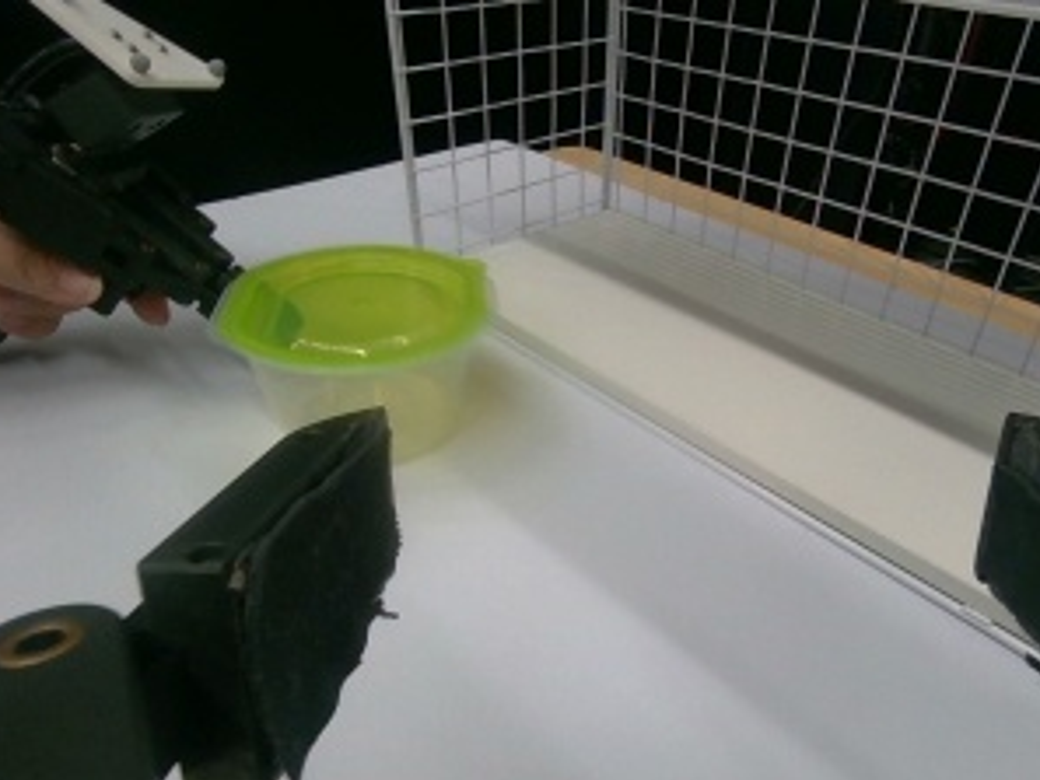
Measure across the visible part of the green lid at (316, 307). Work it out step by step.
Real span ~ 11.1 cm
Opposite edges: (218, 307), (488, 307)
Apparent span = 488 - 218 = 270 px
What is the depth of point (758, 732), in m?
0.229
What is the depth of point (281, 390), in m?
0.310
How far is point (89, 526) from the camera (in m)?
0.285
